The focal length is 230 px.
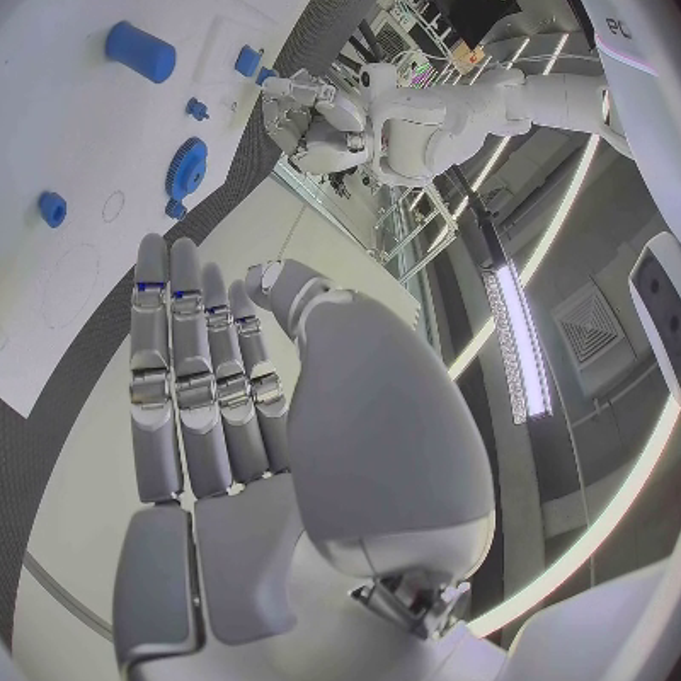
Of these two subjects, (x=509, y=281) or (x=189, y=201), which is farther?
(x=509, y=281)

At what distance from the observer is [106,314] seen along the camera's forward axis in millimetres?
184

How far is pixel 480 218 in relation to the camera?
0.646 m

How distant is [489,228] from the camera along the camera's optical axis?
630 mm

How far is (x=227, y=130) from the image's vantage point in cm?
24.1

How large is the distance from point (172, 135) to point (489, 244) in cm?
79.9

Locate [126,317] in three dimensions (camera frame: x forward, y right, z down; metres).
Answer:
(0.242, -0.311, -0.026)

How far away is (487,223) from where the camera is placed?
2.074 feet

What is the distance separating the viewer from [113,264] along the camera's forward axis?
0.507 feet

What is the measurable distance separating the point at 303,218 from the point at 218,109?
1.087 metres

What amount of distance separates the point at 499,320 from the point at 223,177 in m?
0.752

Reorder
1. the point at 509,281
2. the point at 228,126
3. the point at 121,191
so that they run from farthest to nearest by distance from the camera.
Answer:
the point at 509,281 → the point at 228,126 → the point at 121,191

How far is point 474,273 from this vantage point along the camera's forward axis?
88.25 inches

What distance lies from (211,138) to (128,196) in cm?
14.0

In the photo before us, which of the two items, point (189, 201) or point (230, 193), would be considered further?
point (230, 193)

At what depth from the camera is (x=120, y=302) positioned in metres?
0.207

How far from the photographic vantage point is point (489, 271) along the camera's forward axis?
2.063 ft

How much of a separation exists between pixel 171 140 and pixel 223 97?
0.275 ft

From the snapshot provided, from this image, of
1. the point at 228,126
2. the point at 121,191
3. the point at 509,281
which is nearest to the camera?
the point at 121,191

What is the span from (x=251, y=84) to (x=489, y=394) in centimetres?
233.0

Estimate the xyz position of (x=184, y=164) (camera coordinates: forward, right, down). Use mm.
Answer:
(179, -162, -152)

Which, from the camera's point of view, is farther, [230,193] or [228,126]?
[230,193]

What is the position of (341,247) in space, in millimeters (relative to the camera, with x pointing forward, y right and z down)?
(1283, 10, -427)
